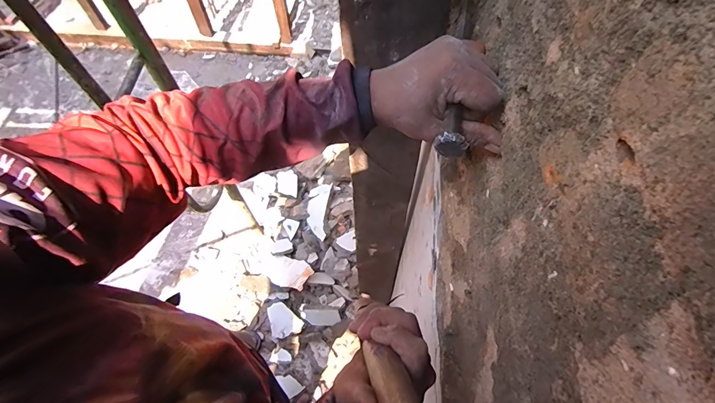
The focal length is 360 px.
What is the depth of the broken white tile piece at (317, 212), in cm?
150.7
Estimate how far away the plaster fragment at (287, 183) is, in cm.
160.9
